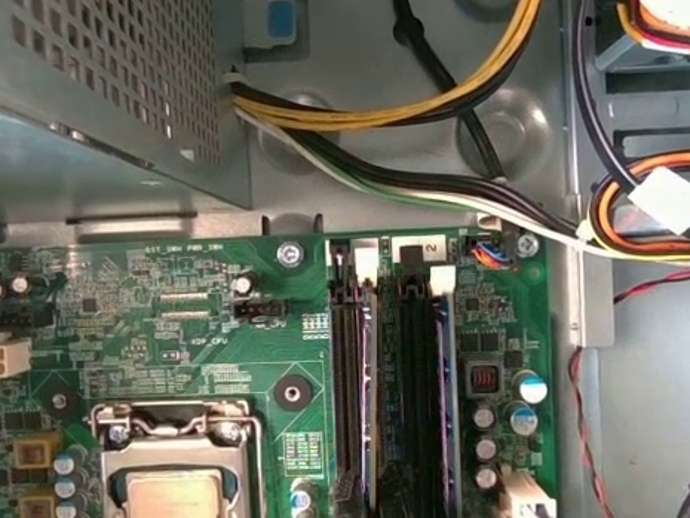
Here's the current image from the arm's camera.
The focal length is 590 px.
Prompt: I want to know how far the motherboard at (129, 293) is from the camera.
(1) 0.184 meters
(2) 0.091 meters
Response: 1

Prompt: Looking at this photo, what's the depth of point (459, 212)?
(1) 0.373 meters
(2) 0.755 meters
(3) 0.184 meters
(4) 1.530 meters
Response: 3

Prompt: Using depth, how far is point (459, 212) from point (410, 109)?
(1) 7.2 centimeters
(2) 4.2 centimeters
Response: 2

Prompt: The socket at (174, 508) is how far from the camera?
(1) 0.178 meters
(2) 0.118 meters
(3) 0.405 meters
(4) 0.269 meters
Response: 1

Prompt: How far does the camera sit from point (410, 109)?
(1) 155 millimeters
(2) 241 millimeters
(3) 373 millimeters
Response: 1

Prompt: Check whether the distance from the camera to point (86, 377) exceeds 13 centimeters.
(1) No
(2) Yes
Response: 2

